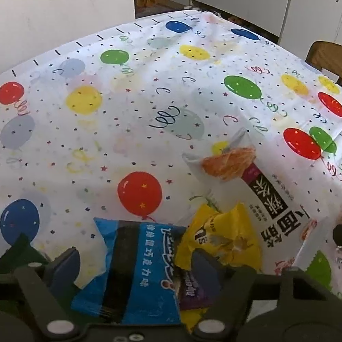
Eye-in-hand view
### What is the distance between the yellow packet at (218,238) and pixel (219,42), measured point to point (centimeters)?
33.2 centimeters

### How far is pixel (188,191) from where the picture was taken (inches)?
8.3 inches

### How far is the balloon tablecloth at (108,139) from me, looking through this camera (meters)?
0.239 meters

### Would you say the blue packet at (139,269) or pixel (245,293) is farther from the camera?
the blue packet at (139,269)

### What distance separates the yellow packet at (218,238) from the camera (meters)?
0.155 meters

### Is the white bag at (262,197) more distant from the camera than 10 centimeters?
yes

